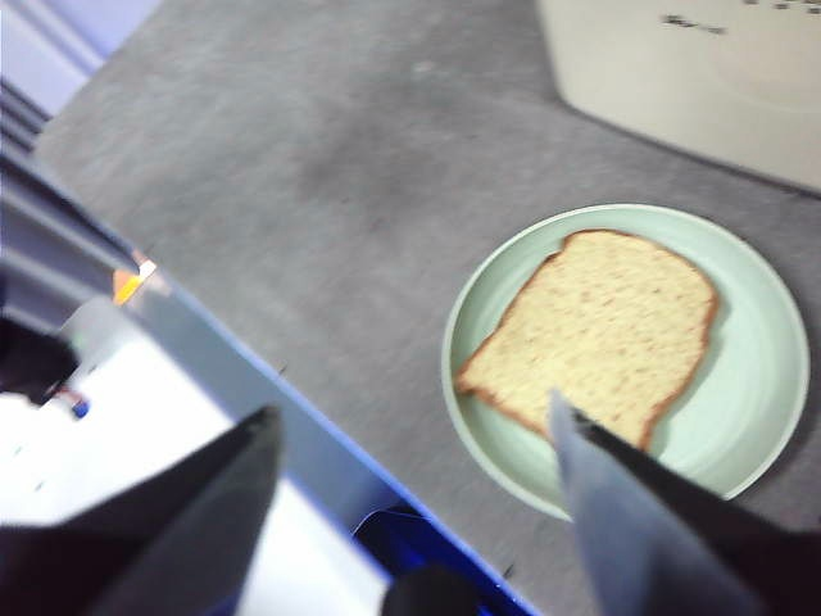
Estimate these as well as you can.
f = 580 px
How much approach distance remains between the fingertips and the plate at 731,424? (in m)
0.157 m.
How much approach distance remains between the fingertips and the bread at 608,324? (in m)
0.202 m.
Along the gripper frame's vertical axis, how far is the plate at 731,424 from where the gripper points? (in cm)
Down 10.3 cm.
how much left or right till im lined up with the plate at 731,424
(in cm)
Right 17.0 cm.
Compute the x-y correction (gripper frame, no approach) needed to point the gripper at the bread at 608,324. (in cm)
Right 11.2 cm, down 6.2 cm.
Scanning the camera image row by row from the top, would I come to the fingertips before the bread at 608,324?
No.
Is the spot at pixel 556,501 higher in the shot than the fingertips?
No.
